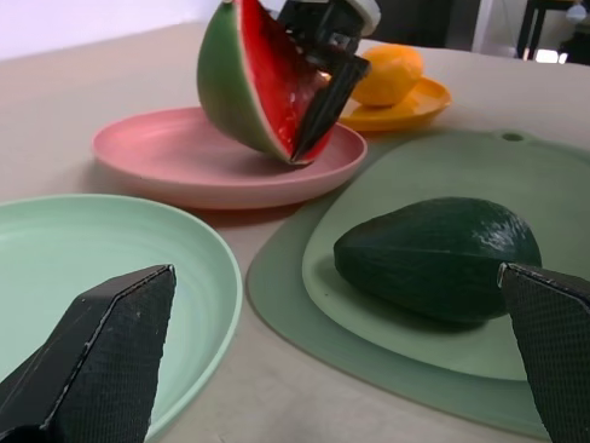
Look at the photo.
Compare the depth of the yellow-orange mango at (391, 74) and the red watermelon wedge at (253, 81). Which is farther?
the yellow-orange mango

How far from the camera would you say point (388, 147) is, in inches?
approximately 16 inches

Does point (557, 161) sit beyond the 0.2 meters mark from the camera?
yes

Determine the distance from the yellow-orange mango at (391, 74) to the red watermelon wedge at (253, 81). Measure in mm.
approximately 224 millimeters

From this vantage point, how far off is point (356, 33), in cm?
approximately 32 centimeters

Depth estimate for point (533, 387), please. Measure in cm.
approximately 9 centimeters

